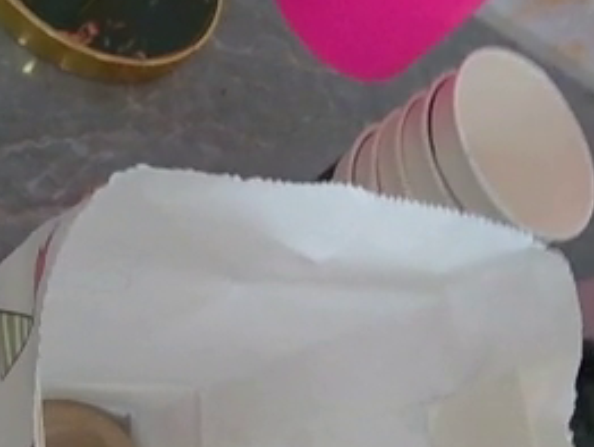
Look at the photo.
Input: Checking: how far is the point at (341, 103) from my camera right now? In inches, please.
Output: It's 23.6 in away.
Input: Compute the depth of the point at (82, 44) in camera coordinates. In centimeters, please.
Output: Estimated at 46.5 cm.
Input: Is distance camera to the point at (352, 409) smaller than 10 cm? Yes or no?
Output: No
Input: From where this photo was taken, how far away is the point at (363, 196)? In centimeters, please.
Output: About 18.2 cm.
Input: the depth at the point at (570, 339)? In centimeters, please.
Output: It's 20.8 cm away.
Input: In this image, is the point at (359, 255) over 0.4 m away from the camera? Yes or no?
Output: No
